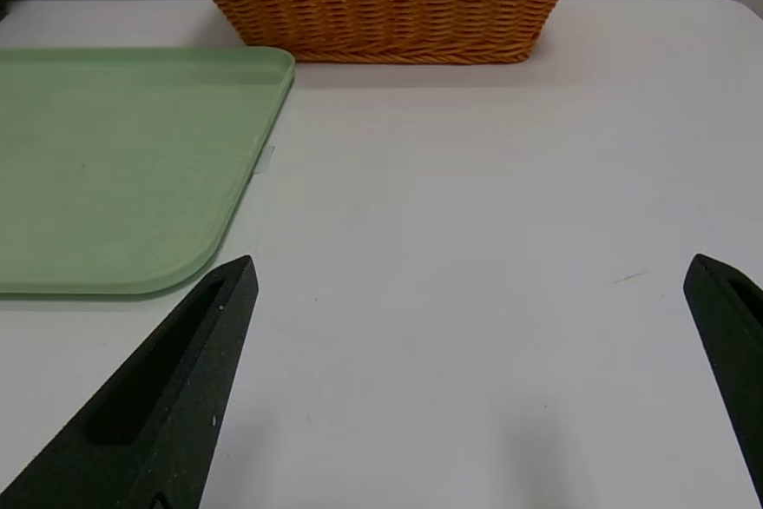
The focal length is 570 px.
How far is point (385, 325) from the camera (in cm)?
23.7
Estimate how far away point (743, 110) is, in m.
0.383
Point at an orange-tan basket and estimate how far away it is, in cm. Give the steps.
Position in the image: (340, 22)
Edges: (231, 23), (543, 23)
Size in pixels = 543 - 231 = 312 px
Actual size: about 23.0 cm
Distance from the camera = focal length * actual size / size in pixels = 570 * 23.0 / 312 = 42.0 cm
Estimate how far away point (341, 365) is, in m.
0.221
